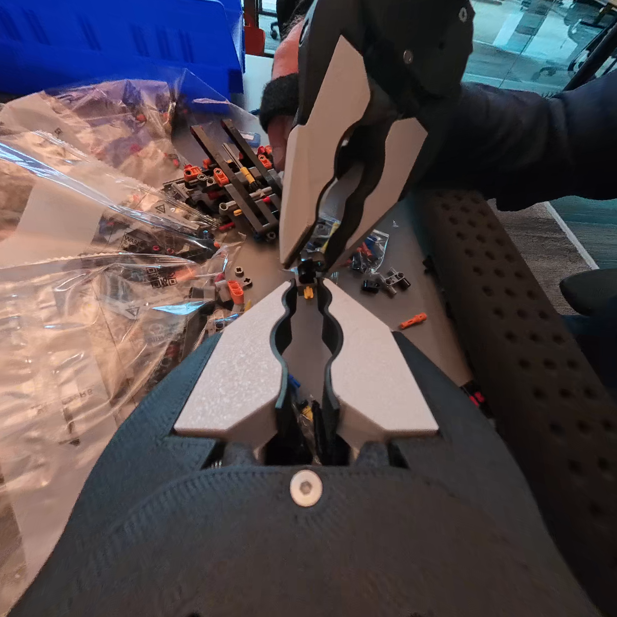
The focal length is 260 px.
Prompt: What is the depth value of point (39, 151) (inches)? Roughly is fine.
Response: Depth: 8 in.

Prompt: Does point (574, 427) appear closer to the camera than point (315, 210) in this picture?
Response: nope

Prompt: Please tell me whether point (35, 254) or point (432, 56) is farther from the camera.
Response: point (35, 254)

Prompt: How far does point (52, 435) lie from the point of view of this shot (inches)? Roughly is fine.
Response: I'd say 5 in.

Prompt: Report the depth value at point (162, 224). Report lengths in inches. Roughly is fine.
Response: The camera is 8 in from point (162, 224).

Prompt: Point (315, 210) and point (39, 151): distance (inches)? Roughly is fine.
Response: Roughly 9 in.

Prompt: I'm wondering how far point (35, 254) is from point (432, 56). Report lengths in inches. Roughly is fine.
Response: Best guess: 10 in.

